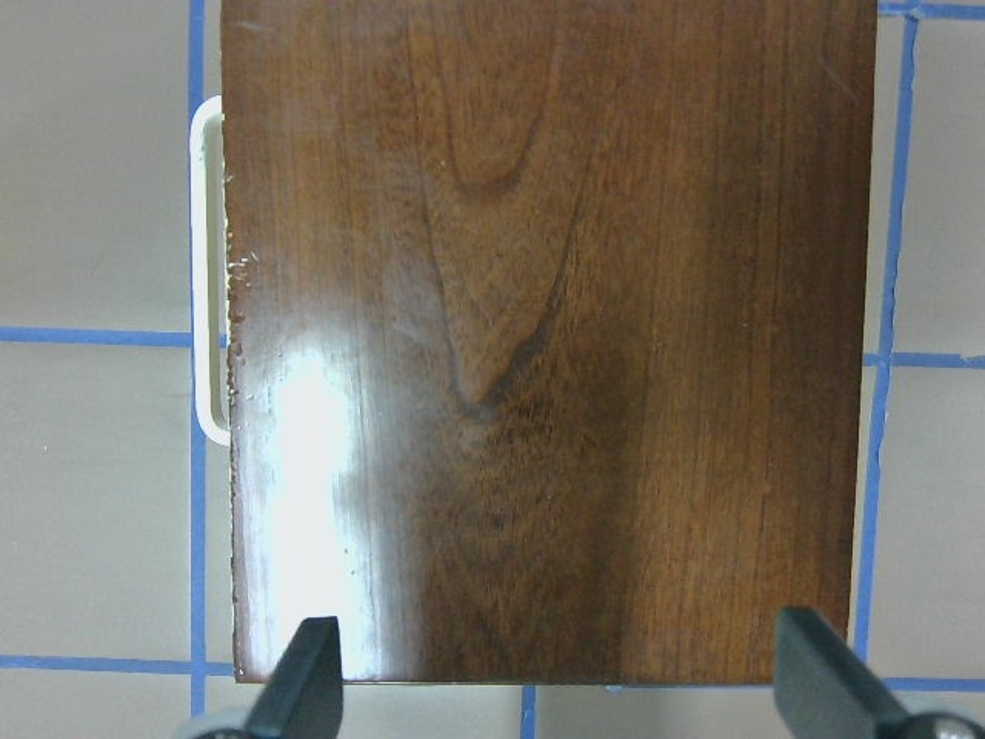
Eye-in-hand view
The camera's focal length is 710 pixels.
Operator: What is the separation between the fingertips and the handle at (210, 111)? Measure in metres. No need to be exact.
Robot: The fingertips are 0.29 metres from the handle at (210, 111).
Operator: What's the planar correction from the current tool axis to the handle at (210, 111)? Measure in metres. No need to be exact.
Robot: The sideways and vertical offset from the gripper's axis to the handle at (210, 111) is 0.15 metres left and 0.16 metres up.
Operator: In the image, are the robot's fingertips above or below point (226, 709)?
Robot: The robot's fingertips appear above point (226, 709) in the image.
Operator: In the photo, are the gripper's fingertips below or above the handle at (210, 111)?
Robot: In the photo, the gripper's fingertips are below the handle at (210, 111).
